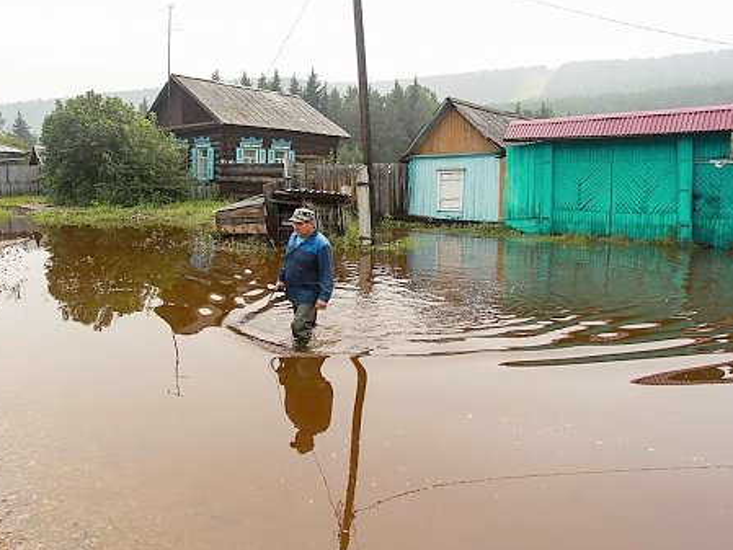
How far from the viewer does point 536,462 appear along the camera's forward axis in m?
4.50

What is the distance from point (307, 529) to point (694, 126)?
51.8ft

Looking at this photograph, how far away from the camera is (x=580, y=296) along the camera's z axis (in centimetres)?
1000

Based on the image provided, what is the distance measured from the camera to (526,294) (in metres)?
10.2

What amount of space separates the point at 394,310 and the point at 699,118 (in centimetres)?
1140

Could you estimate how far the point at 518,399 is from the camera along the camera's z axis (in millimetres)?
5679

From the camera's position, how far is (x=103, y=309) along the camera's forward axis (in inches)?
366

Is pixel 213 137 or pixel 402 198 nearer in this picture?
pixel 402 198

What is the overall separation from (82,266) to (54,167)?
17130 mm

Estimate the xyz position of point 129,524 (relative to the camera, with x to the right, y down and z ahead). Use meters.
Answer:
(-1.27, 1.34, 3.66)

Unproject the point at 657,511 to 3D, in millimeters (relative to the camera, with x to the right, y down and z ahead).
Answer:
(1625, 1323, 3834)

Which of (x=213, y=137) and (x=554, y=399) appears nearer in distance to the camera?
(x=554, y=399)

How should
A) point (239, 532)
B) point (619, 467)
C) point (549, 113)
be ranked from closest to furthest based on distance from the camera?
point (239, 532)
point (619, 467)
point (549, 113)

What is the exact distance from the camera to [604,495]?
13.2ft

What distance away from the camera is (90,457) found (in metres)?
4.49

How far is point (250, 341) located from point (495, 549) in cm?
456

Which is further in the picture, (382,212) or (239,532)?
(382,212)

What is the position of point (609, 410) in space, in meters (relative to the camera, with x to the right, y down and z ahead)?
(1.92, 1.07, 5.41)

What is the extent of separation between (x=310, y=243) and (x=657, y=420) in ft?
12.0

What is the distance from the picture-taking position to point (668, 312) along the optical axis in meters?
8.85

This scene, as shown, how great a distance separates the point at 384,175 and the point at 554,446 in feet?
60.7

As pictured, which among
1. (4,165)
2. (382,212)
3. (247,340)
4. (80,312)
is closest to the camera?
(247,340)

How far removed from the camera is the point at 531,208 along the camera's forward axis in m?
19.5
